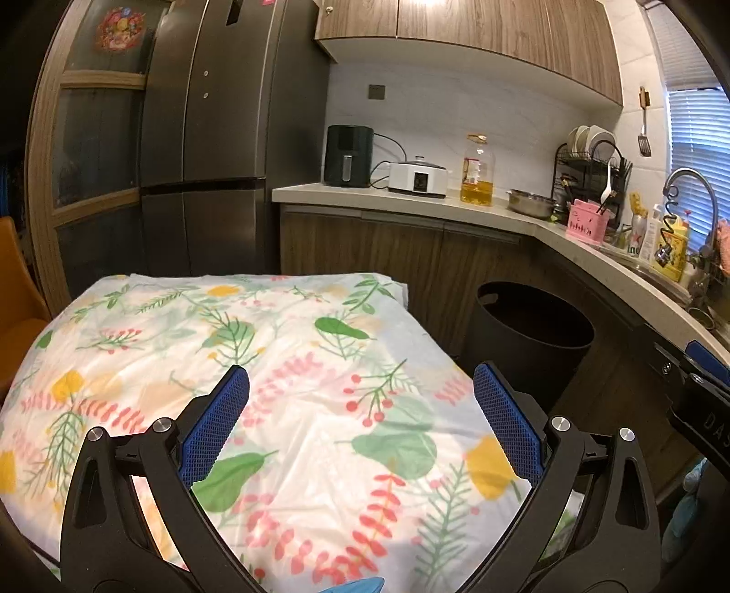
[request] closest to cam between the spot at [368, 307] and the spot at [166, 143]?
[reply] The spot at [368, 307]
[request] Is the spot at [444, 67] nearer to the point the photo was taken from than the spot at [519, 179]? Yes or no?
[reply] Yes
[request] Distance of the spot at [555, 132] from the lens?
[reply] 110.0 centimetres
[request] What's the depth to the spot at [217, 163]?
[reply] 83.2 centimetres
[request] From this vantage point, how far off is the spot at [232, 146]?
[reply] 80.1 centimetres
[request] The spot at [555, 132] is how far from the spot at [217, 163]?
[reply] 169.6 centimetres
